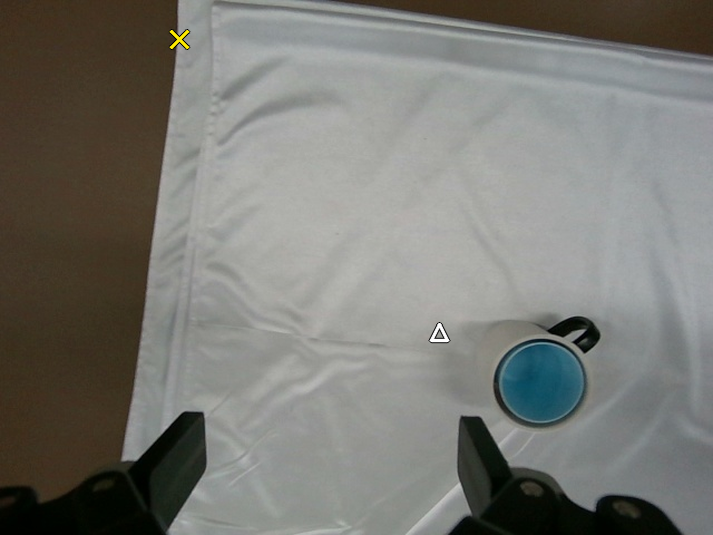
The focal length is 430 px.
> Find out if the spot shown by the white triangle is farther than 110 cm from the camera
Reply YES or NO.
NO.
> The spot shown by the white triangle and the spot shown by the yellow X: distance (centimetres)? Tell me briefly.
Roughly 43.7 cm.
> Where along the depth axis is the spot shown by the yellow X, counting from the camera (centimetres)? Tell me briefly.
47.7 cm.
